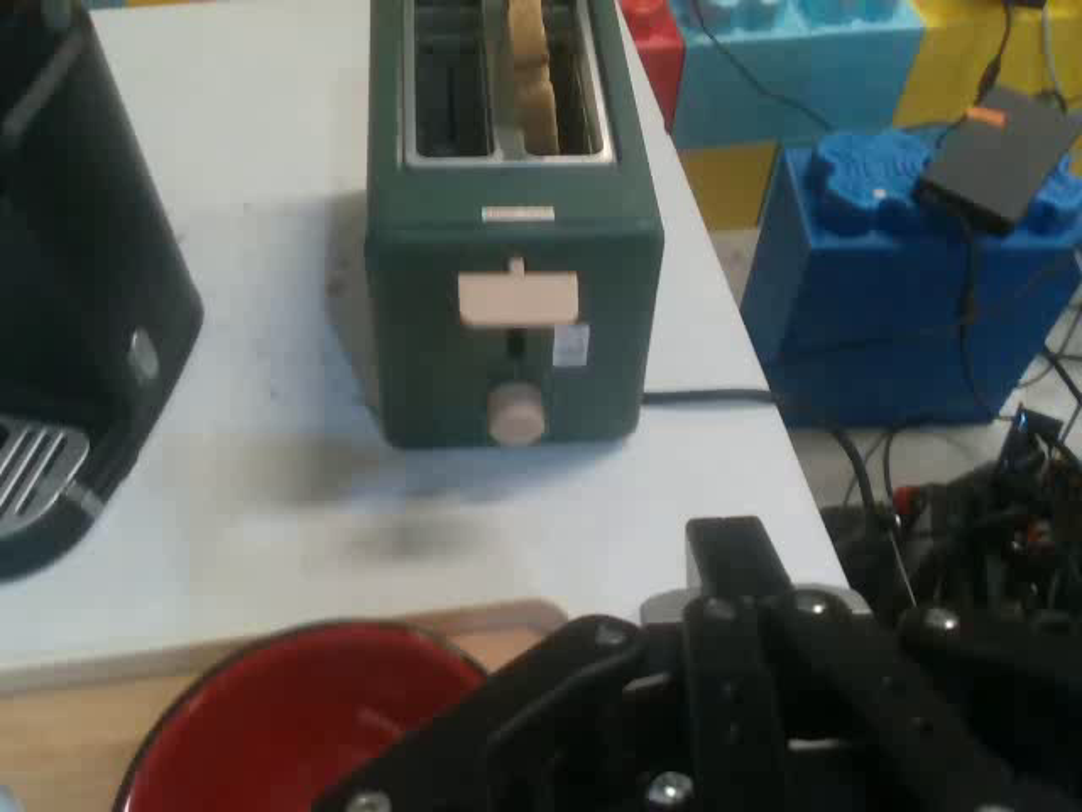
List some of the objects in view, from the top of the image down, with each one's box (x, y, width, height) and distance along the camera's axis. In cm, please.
- blue plastic block: [669, 0, 254, 149], 127.1 cm
- black coffee machine: [0, 0, 203, 579], 48.2 cm
- green toaster: [360, 0, 304, 448], 42.5 cm
- red plastic block: [620, 0, 65, 132], 120.5 cm
- yellow plastic block: [894, 0, 188, 127], 126.8 cm
- bread slice: [507, 0, 53, 156], 45.2 cm
- blue plastic block: [742, 130, 340, 296], 108.0 cm
- yellow plastic block: [681, 142, 97, 88], 140.7 cm
- wooden tray: [0, 602, 566, 210], 45.2 cm
- red bowl: [113, 623, 372, 189], 42.7 cm

